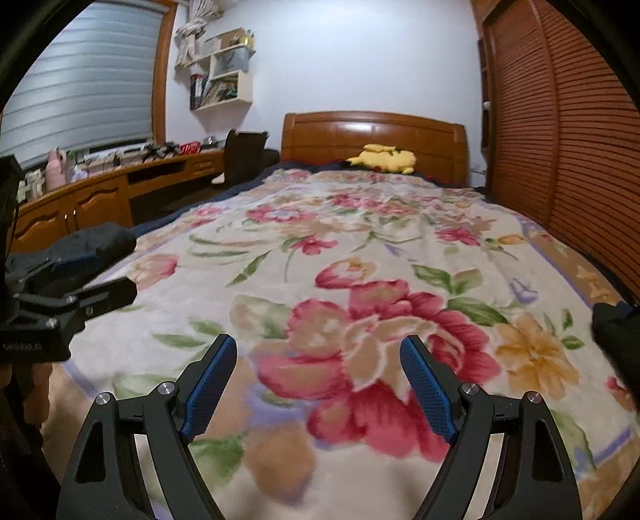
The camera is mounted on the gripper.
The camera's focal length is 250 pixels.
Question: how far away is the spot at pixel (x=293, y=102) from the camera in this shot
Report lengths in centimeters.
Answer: The camera is 159.5 cm from the spot at pixel (x=293, y=102).

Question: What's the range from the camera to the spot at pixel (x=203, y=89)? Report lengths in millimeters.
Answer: Approximately 1491 mm.

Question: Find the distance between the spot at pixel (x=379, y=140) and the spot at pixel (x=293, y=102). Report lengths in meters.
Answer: Just about 0.728 m.

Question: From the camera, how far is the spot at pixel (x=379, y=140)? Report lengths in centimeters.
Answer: The camera is 154.8 cm from the spot at pixel (x=379, y=140).

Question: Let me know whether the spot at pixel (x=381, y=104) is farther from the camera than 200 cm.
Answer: No

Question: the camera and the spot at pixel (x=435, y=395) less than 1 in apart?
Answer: No

